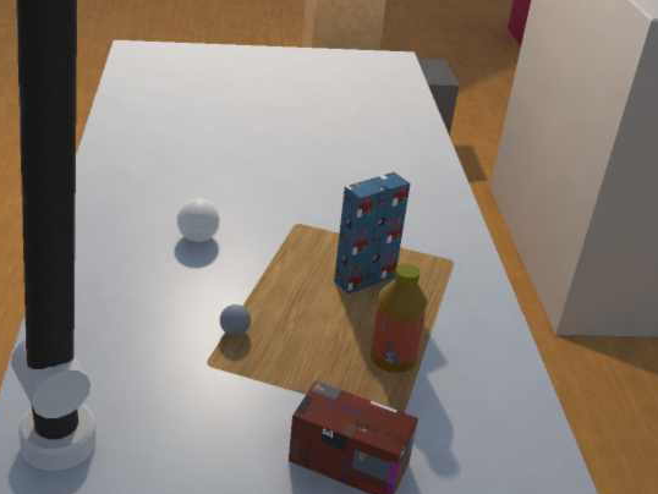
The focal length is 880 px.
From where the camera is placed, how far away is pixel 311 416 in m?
0.968

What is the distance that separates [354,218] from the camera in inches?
47.80

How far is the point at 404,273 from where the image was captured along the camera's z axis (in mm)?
1091

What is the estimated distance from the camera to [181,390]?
1087mm

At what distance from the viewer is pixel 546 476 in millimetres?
1029

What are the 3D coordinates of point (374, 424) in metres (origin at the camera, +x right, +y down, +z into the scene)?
(0.050, 0.196, 0.967)

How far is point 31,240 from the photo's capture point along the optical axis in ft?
2.692

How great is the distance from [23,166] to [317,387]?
1.368 ft

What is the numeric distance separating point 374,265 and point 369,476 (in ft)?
1.275

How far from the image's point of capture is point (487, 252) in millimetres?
1404

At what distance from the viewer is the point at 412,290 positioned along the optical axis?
109.6cm

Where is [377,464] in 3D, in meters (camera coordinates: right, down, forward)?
(0.052, 0.235, 0.952)

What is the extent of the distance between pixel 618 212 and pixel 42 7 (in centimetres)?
161.8

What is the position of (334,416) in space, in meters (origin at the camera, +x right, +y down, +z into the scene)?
(0.006, 0.188, 0.971)

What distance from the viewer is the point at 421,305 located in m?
1.104
